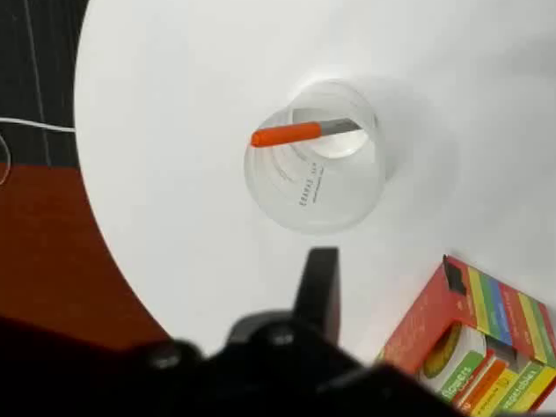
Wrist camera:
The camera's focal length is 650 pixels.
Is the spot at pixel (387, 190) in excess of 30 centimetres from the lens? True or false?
true

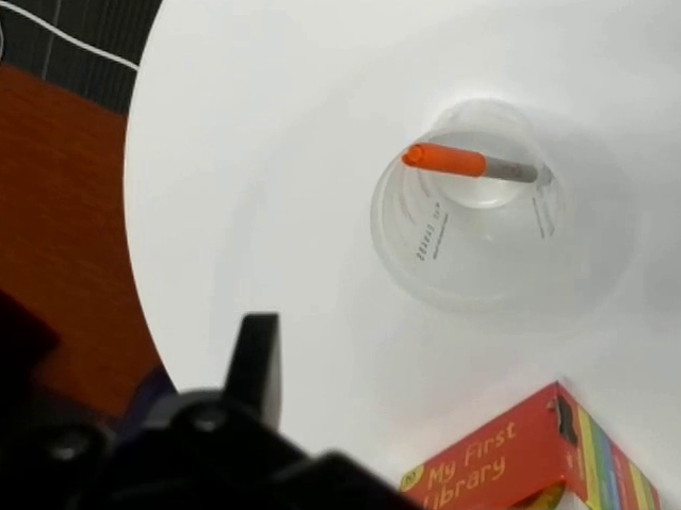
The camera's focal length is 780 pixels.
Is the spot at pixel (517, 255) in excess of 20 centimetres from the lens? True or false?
true

